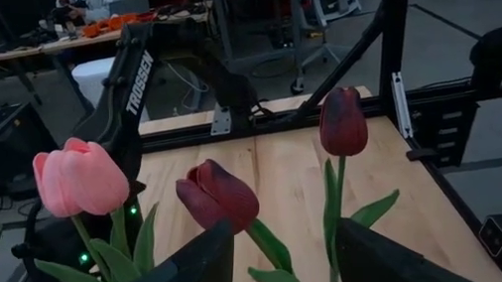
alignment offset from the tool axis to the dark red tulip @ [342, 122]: right 4.4 cm; up 1.8 cm
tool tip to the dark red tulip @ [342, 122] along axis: 11.1 cm
